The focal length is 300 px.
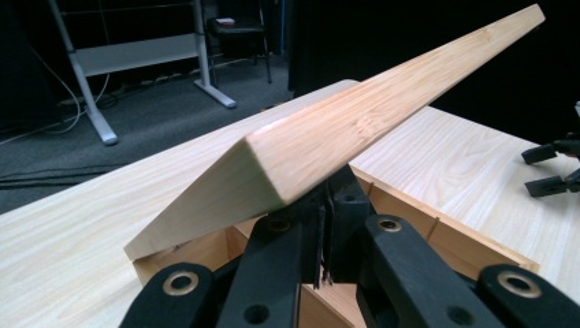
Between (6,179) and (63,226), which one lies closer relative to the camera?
(63,226)

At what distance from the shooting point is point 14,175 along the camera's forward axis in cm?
134.3

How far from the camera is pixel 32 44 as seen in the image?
1.590 meters

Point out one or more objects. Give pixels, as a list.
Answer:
- lid [356,129]

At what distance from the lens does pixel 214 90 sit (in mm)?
2075

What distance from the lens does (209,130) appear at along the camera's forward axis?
1736 mm

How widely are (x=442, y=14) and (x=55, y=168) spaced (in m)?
1.742

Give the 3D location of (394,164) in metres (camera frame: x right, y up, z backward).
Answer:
(0.165, -0.001, -0.468)

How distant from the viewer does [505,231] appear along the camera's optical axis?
36.6cm

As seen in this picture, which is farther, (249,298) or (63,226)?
(63,226)

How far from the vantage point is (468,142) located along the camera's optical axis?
1.754 feet

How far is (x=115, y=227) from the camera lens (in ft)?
1.130

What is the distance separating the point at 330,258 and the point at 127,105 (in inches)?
86.11

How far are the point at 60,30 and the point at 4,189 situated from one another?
2.544 ft

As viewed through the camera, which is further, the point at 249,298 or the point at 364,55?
the point at 364,55

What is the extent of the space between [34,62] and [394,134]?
169.7 cm

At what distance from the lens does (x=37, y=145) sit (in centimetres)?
153.8

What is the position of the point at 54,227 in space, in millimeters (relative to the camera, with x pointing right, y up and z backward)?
(-273, -73, -340)
